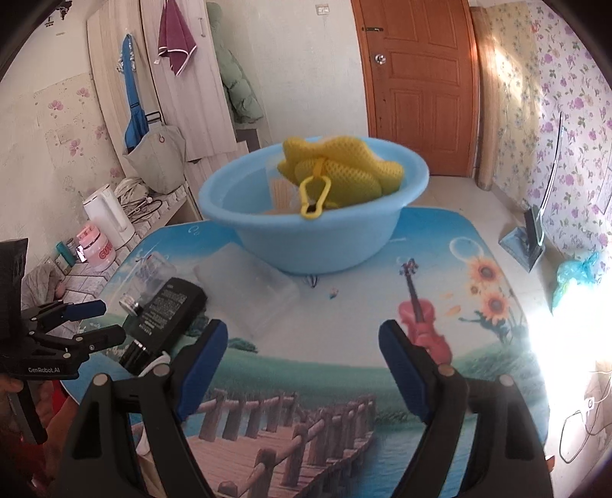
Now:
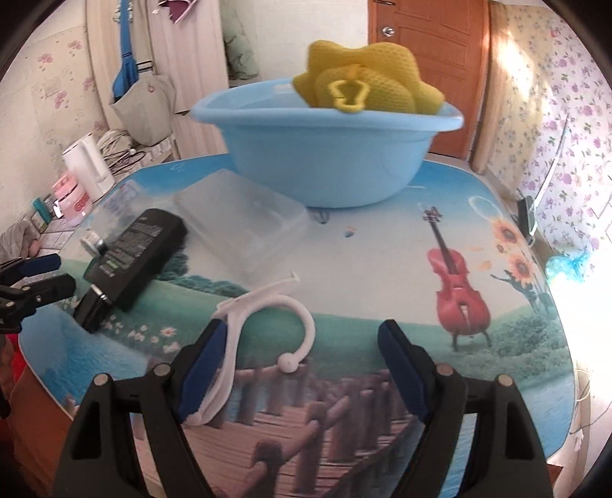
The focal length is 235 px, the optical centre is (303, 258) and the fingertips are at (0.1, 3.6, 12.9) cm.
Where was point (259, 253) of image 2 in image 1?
[259, 320]
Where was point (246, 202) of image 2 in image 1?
[249, 277]
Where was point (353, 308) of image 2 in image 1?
[332, 357]
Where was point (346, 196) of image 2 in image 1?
[329, 264]
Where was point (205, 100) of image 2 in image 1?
[208, 183]
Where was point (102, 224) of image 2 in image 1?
[136, 289]
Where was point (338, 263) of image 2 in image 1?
[322, 322]
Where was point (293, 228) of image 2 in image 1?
[285, 299]
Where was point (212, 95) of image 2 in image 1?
[214, 175]
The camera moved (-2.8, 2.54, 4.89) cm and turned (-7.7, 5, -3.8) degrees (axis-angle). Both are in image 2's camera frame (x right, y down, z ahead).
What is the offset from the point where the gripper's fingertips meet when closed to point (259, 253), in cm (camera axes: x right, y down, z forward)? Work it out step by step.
Same point in image 1: (259, 320)
Lens distortion: too large to triangulate
Depth ≈ 13.5 cm
Right of the camera = (x − centre x) × depth / focal length = (259 − 303) × 13.5 / 235 = -2.5 cm
Down from the camera = (y − centre y) × depth / focal length = (253 − 258) × 13.5 / 235 = -0.3 cm
Offset = (right, down, depth) − fingertips = (-2.5, -0.3, 13.5) − (0.1, 3.6, 12.9) = (-2.6, -3.9, 0.6) cm
Between the fingers? no
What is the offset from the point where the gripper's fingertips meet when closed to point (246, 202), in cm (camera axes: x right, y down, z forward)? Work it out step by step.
Same point in image 1: (249, 277)
Lens distortion: too large to triangulate
Depth ≈ 16.1 cm
Right of the camera ≈ -4.1 cm
Down from the camera ≈ -4.0 cm
Offset = (right, down, depth) − fingertips = (-4.1, -4.0, 16.1) − (0.1, 3.6, 12.9) = (-4.2, -7.6, 3.2) cm
Between the fingers? no
